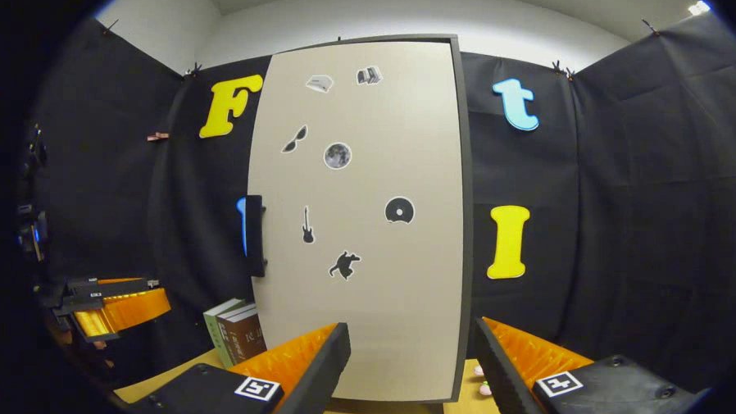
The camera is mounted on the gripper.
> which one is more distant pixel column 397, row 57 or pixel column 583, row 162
That would be pixel column 583, row 162.
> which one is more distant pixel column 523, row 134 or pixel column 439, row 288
That would be pixel column 523, row 134.
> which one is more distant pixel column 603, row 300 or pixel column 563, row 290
That would be pixel column 563, row 290.
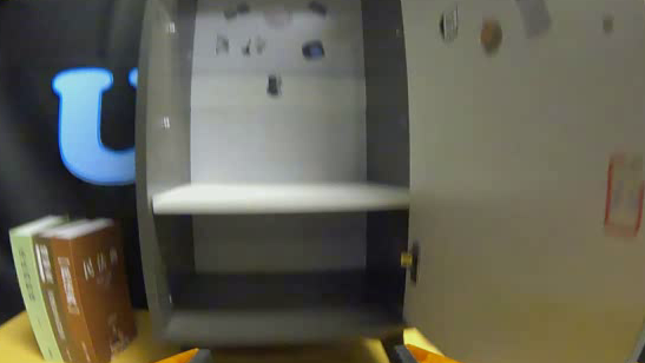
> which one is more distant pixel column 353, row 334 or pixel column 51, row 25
That would be pixel column 51, row 25.
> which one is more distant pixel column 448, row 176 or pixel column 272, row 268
That would be pixel column 272, row 268.
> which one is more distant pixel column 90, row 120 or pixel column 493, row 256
That would be pixel column 90, row 120.
